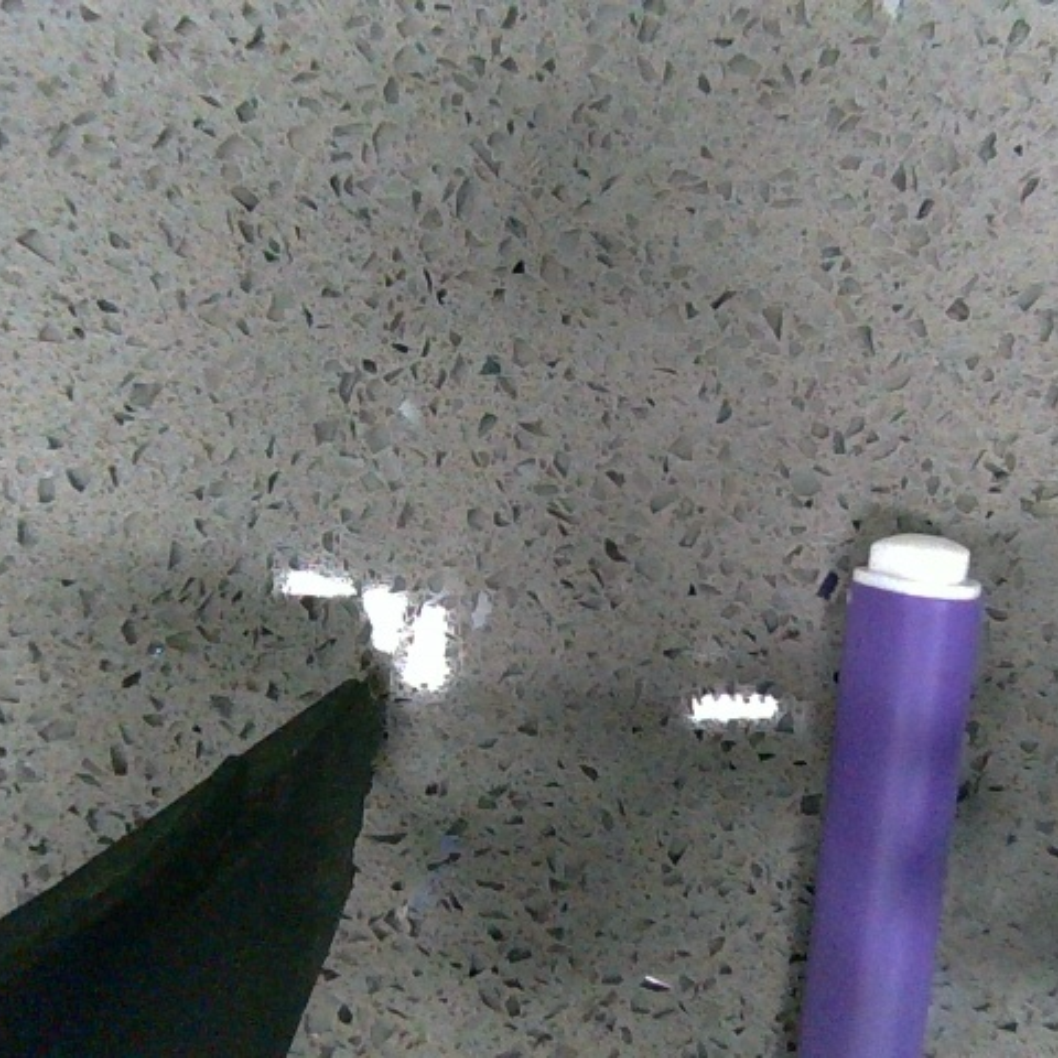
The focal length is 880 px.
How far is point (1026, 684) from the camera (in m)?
0.106
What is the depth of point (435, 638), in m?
0.099
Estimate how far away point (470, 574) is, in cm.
9.9
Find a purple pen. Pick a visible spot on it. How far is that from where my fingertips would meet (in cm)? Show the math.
Where the fingertips would meet: pixel (728, 727), depth ≈ 10.2 cm
Purple pen: pixel (913, 605), depth ≈ 9.6 cm
Ahead = object depth - fingertip depth = 9.6 - 10.2 = -0.6 cm
Right of the fingertips ≈ 2.0 cm
Down from the fingertips ≈ -1.4 cm
Distance = sqrt(ahead^2 + right^2 + down^2) = sqrt((-0.6)^2 + 2.0^2 + (-1.4)^2) = 2.5 cm
